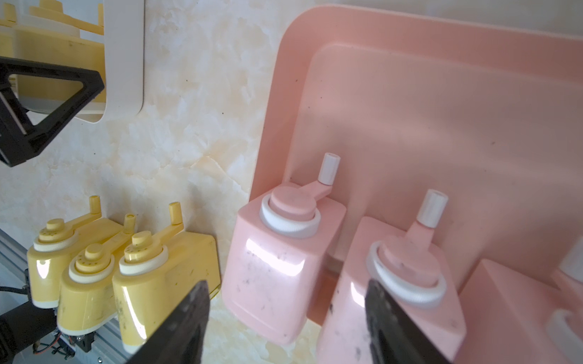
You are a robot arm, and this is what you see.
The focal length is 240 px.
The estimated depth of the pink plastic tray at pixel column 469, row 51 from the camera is 12.5 cm.
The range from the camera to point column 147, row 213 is 28.7 cm.
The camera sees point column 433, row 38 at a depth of 12.3 cm.
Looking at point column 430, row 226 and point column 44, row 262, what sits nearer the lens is point column 430, row 226.
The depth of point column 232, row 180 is 22.6 cm.
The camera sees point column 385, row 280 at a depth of 11.1 cm.
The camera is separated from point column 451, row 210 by 15.8 cm.
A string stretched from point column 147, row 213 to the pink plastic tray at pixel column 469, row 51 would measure 33.2 cm.
